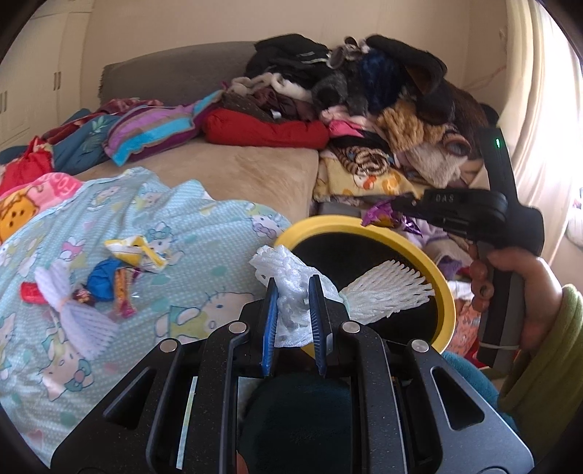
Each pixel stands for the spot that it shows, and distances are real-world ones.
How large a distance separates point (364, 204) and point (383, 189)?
0.118m

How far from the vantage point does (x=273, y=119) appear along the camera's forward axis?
88.0 centimetres

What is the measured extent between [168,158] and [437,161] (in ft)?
3.263

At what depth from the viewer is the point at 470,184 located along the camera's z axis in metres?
0.707

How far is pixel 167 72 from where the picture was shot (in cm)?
118.2

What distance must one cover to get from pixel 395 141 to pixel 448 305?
70.7cm

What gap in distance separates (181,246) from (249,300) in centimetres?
13.9

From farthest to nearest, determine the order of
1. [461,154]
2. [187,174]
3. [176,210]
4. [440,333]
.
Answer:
1. [461,154]
2. [187,174]
3. [176,210]
4. [440,333]

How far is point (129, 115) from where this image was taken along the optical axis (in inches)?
23.66

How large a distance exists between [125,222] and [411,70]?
3.291 ft

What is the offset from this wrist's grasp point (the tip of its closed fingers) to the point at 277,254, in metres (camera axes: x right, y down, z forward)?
(-0.008, -0.021, 0.011)

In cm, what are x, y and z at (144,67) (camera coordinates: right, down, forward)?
(-120.4, -134.8, 115.5)

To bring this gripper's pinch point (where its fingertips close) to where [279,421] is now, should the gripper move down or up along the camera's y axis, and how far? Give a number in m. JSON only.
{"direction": "down", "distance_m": 0.114}

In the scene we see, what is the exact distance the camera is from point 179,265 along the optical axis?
0.281 metres

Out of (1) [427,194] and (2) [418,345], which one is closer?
(2) [418,345]

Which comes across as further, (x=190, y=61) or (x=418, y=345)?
(x=190, y=61)

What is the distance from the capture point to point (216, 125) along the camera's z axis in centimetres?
75.9

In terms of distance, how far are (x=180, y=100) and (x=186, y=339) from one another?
65.85 inches

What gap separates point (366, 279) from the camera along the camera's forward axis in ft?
0.521

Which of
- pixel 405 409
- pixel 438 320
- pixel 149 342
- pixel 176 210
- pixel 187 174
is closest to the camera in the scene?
pixel 405 409

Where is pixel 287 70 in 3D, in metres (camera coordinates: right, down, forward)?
(-0.016, -0.736, 0.832)

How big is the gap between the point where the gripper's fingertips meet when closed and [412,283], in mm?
97

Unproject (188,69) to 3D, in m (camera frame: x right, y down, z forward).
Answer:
(-0.746, -1.178, 1.182)

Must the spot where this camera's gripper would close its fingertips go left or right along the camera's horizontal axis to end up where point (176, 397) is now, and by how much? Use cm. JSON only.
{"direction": "left", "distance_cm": 3.5}

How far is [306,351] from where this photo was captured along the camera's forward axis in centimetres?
18.5

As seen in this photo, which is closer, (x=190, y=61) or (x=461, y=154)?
(x=461, y=154)

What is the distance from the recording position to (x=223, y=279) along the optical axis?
275 millimetres
